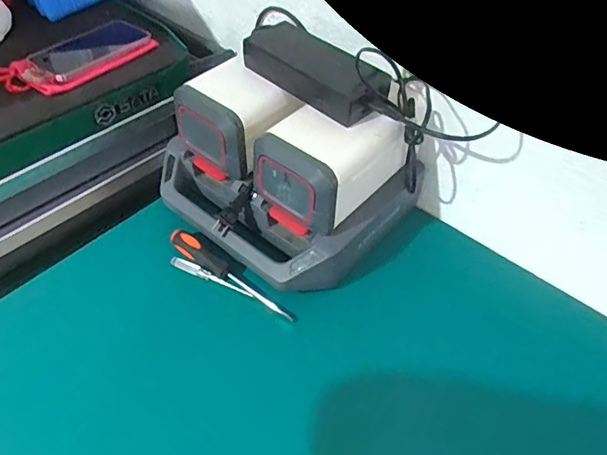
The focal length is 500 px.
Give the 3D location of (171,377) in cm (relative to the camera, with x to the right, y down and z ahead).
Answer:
(-14.6, 16.6, 55.9)

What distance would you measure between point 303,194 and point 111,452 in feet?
1.064

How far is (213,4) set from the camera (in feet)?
2.506

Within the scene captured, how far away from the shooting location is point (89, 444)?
19.81 inches

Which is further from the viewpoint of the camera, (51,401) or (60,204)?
(60,204)

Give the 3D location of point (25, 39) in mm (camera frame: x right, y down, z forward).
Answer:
(-432, -292, 784)

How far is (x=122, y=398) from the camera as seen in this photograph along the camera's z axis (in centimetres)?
53.9

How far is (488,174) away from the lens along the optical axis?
0.605 m

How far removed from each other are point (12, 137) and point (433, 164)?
19.98 inches

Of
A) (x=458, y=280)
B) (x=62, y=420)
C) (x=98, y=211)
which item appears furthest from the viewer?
(x=98, y=211)

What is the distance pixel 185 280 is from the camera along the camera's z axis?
612 mm

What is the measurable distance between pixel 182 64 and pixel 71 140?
7.40 inches

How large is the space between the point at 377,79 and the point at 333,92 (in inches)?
2.38

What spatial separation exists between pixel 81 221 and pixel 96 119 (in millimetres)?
164

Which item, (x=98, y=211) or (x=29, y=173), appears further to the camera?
(x=98, y=211)

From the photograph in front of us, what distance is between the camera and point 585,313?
2.061 ft

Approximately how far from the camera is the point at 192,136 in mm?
622

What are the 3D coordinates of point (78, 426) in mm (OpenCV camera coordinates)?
(-228, 201, 510)

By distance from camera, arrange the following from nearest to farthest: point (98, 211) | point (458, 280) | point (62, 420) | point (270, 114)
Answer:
point (62, 420) → point (270, 114) → point (458, 280) → point (98, 211)

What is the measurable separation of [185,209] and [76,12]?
0.398 meters

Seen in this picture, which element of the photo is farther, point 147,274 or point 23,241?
point 23,241

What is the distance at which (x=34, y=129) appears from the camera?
593mm

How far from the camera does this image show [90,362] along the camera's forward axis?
550 millimetres
